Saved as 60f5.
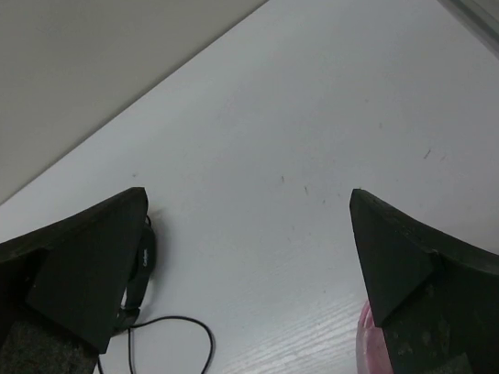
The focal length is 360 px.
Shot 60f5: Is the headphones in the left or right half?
Left

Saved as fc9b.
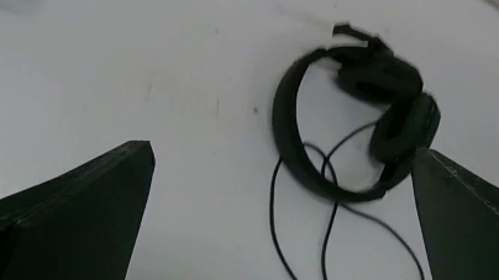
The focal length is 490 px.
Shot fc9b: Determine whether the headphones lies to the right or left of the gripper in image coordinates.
Right

